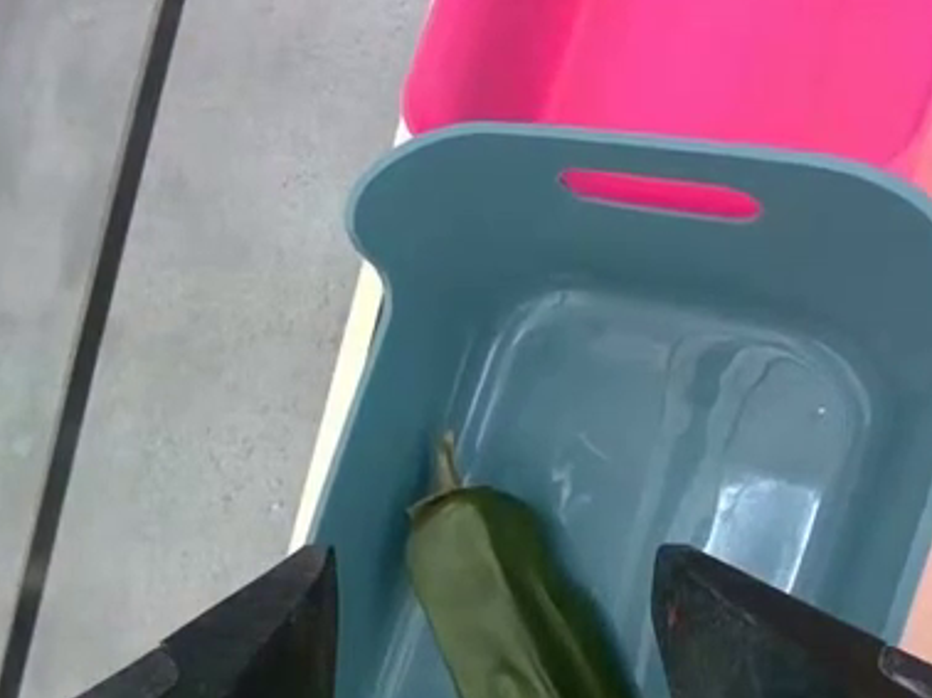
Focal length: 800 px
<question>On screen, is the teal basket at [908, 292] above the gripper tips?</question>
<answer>Yes.</answer>
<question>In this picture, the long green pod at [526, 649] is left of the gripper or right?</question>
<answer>Right, no doubt.</answer>
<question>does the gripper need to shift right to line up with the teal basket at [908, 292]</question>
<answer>yes</answer>
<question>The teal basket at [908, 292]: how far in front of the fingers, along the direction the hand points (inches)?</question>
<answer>2.5 inches.</answer>
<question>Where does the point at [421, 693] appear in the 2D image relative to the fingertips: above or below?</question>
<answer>The point at [421, 693] appears below the fingertips in the 2D image.</answer>
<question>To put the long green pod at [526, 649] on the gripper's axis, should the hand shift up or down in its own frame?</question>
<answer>Move down.</answer>
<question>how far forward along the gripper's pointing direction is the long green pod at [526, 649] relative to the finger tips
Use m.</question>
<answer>0.083 meters forward.</answer>
